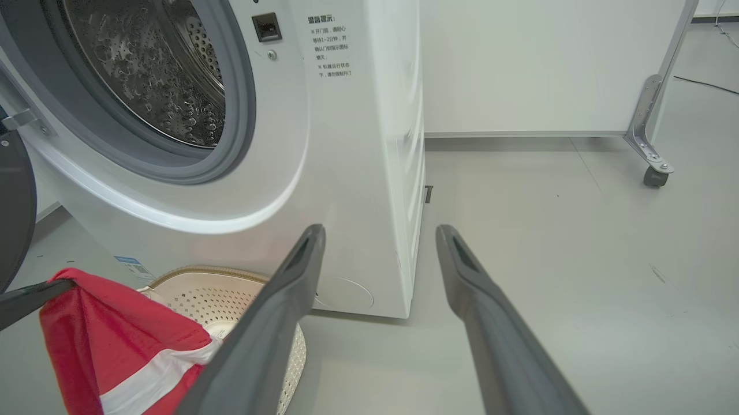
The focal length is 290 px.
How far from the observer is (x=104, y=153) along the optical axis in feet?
1.276

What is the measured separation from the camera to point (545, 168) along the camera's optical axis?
2.649 ft

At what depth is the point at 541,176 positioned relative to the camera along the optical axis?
782 mm

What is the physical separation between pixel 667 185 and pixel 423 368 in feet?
2.607

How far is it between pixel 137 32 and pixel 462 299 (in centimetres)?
74.9

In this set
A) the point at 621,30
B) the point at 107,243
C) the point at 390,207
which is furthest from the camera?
the point at 621,30

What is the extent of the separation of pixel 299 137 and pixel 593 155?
0.915m

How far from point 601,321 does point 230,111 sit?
0.643 metres

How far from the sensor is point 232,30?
252mm

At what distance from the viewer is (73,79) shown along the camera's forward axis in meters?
0.371

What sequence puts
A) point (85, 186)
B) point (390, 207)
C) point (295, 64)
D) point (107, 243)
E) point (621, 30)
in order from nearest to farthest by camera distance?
point (295, 64) → point (390, 207) → point (85, 186) → point (107, 243) → point (621, 30)

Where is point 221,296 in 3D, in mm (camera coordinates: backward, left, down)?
(-510, 263, 128)

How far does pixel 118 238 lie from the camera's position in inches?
19.31

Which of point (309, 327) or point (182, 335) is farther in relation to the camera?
point (309, 327)

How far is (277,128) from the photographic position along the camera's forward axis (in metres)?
0.310

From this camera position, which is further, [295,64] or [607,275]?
[607,275]

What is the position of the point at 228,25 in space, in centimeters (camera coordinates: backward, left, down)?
(-24.9, 12.3, -17.9)

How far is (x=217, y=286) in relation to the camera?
0.494 meters

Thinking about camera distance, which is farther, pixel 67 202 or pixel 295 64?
pixel 67 202

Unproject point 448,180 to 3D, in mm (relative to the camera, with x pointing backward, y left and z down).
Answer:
(-818, -235, -132)

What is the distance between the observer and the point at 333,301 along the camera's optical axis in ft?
1.603

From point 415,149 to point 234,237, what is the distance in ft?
1.188

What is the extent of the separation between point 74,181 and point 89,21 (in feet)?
0.777
